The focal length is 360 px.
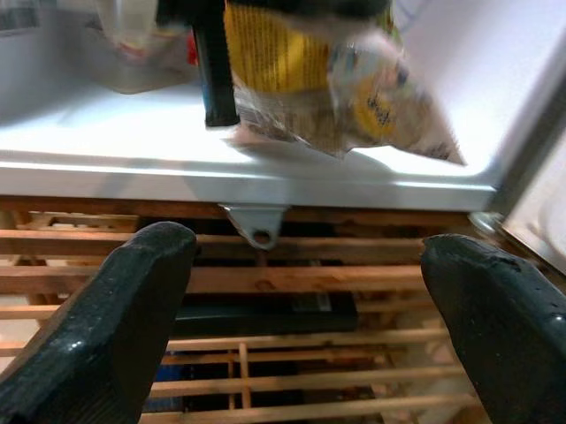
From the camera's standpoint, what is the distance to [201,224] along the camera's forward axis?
0.25m

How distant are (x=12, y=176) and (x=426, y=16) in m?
0.35

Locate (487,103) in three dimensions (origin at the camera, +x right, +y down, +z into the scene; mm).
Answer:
(147, -76, 255)

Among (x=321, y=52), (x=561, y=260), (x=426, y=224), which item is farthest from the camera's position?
(x=426, y=224)

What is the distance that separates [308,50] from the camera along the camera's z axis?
0.16 metres

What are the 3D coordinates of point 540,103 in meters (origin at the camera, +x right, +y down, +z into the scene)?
(0.159, -0.065, 0.218)

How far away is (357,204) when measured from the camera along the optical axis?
252 millimetres

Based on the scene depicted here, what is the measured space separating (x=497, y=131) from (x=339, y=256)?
5.57 inches

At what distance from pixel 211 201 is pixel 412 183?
0.14 m

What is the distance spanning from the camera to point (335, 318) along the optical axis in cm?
38.2

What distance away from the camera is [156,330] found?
74mm

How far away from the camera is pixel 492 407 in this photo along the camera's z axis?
7.3 cm

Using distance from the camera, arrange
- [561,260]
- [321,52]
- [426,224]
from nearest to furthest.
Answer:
[321,52] < [561,260] < [426,224]

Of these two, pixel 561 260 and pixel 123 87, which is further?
pixel 123 87

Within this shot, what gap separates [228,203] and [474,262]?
0.18 m

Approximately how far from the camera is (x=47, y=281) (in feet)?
0.61

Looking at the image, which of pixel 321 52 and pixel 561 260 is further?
pixel 561 260

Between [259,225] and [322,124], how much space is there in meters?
0.08

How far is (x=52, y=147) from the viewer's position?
0.21 metres

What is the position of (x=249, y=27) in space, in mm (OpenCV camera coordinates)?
(-14, -78, 153)

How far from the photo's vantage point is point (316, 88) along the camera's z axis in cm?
17.3

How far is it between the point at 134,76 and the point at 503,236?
0.981 ft
